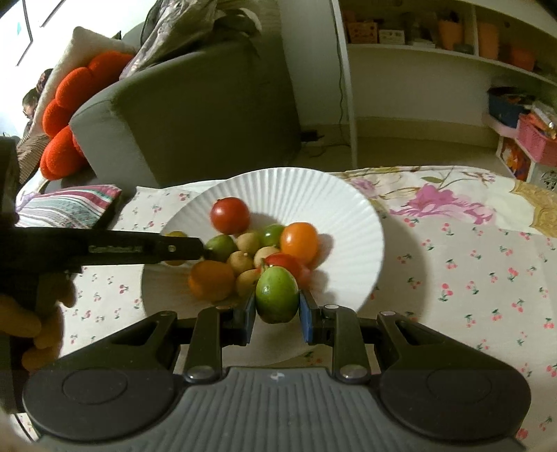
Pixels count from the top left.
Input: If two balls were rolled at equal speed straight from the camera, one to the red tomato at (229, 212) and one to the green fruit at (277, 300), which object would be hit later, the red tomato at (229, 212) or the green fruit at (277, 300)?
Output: the red tomato
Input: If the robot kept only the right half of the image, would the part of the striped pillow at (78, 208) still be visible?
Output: no
